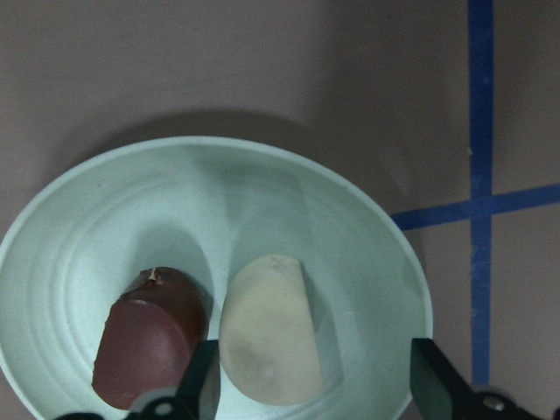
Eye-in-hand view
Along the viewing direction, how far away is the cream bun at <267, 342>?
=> 0.164 metres
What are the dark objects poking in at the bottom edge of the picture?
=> Gripper fingers
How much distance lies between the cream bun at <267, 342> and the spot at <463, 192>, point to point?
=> 0.111 metres
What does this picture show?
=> A pale plate holding a dark reddish-brown item and a cream-coloured item sits on a grey-brown surface marked with blue lines, with black gripper tips at the bottom edge.
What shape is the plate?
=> The plate is round.
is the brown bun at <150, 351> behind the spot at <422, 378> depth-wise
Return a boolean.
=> true
